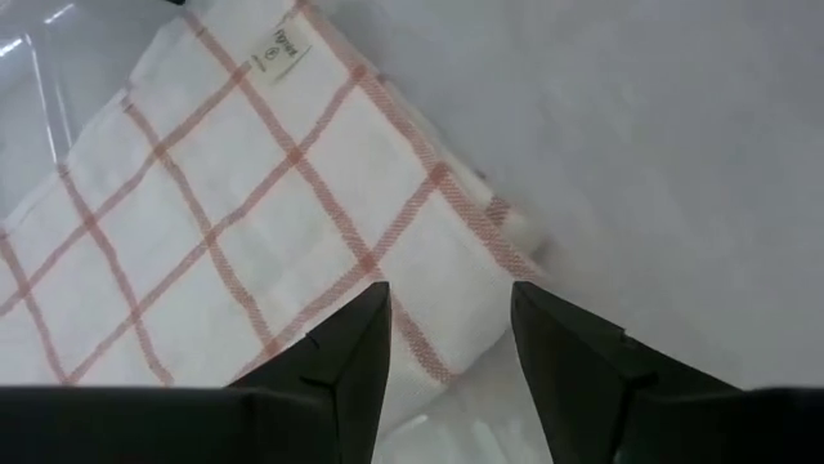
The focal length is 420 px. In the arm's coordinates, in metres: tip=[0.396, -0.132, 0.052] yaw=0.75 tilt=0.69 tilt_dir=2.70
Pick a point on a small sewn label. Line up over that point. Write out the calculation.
Small sewn label: pixel (285, 52)
Spot straight below the gripper: (482, 324)
Error right in the picture ≈ -0.088 m
Error up in the picture ≈ 0.133 m
Picture right, in the arm's axes = (cos(yaw), sin(yaw)) = (cos(0.75), sin(0.75)) = (0.732, 0.682)
Picture up, in the arm's axes = (-sin(yaw), cos(yaw)) = (-0.682, 0.732)
Move = error right · picture right + error up · picture up = -0.088 · (0.732, 0.682) + 0.133 · (-0.682, 0.732) = (-0.155, 0.037) m
Target = tip + move = (0.396, -0.132) + (-0.155, 0.037) = (0.241, -0.095) m
Length of the move = √((-0.155)² + 0.037²) = 0.159 m
Lined up to begin with (within 0.02 m)? 0.159 ≥ 0.02, so no
